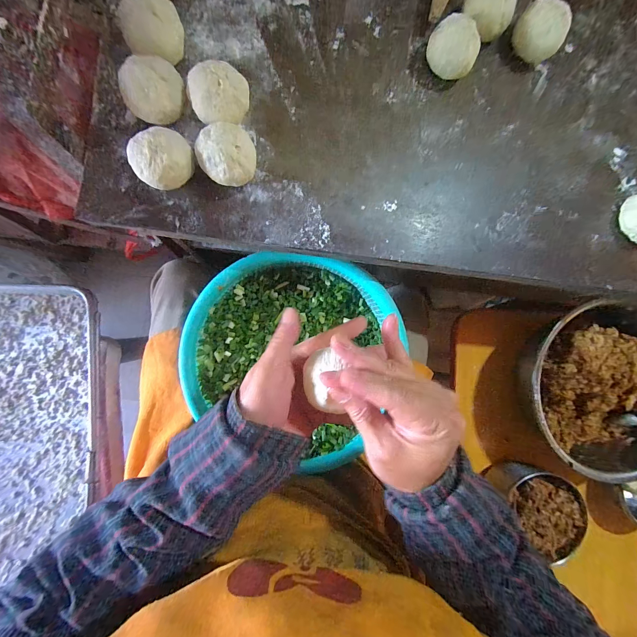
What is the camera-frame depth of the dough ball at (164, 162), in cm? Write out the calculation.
Opposite edges: (127, 158), (193, 158)
Actual size across the view ~ 6.6 cm
Apparent size = 193 - 127 = 66 px
Focal length ~ 290 px
Depth = focal length * actual size / apparent size = 290 * 6.6 / 66 = 29.0 cm
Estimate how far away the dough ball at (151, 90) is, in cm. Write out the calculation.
Opposite edges: (151, 55), (151, 124)
Actual size across the view ~ 6.8 cm
Apparent size = 124 - 55 = 69 px
Depth = focal length * actual size / apparent size = 290 * 6.8 / 69 = 28.6 cm
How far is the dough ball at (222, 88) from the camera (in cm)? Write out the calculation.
Opposite edges: (215, 59), (215, 122)
Actual size across the view ~ 6.3 cm
Apparent size = 122 - 59 = 63 px
Depth = focal length * actual size / apparent size = 290 * 6.3 / 63 = 29.0 cm
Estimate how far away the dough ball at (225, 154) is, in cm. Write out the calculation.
Opposite edges: (225, 122), (225, 186)
Actual size across the view ~ 6.5 cm
Apparent size = 186 - 122 = 64 px
Depth = focal length * actual size / apparent size = 290 * 6.5 / 64 = 29.5 cm
